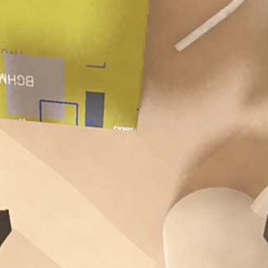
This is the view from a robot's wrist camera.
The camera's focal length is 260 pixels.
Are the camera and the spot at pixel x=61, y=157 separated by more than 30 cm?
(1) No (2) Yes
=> 1
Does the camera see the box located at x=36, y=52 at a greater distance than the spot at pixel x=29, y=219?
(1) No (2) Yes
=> 1
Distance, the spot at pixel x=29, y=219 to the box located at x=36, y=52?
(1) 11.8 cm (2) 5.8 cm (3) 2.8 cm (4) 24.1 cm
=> 1
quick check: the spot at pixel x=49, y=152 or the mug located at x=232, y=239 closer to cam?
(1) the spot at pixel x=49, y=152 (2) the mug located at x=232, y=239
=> 2
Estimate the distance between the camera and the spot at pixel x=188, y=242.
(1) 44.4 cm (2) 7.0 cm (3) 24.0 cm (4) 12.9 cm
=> 4
